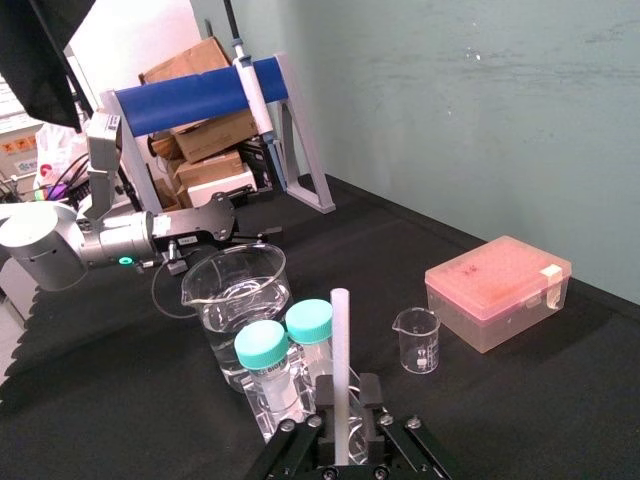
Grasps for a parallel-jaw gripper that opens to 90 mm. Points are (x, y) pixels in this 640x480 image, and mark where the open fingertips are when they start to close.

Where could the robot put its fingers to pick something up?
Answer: [[384, 347], [452, 345]]

